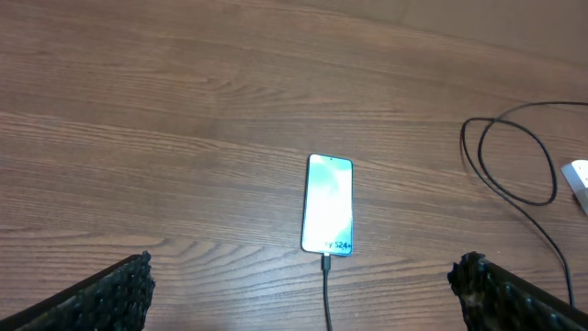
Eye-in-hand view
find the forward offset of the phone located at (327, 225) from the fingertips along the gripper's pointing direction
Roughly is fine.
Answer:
~29 centimetres
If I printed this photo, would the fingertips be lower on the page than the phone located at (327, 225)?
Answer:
Yes
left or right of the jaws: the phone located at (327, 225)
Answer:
Right
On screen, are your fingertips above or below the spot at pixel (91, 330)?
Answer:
Above
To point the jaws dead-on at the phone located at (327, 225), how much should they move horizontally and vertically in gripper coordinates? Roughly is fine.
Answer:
5 centimetres to the right, 21 centimetres down
